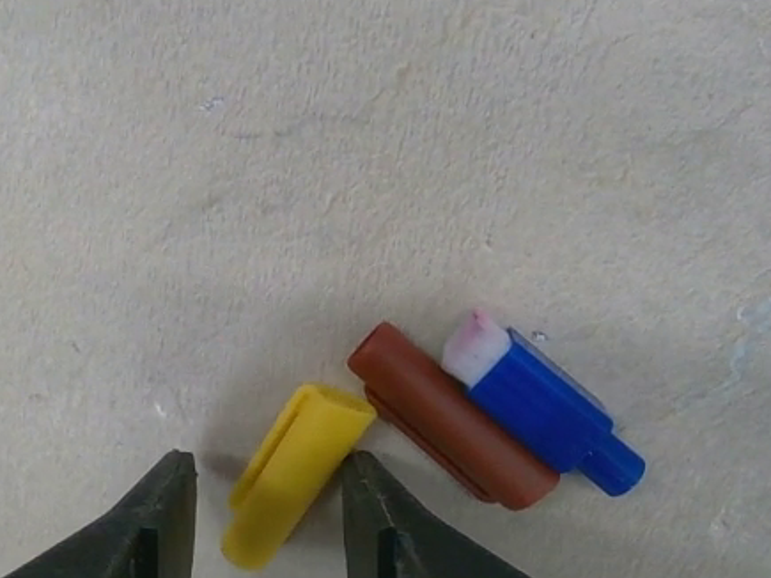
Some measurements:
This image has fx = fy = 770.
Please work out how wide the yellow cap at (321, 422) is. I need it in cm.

1.4

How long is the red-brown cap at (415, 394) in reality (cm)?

4.1

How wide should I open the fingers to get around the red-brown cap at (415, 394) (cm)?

1.2

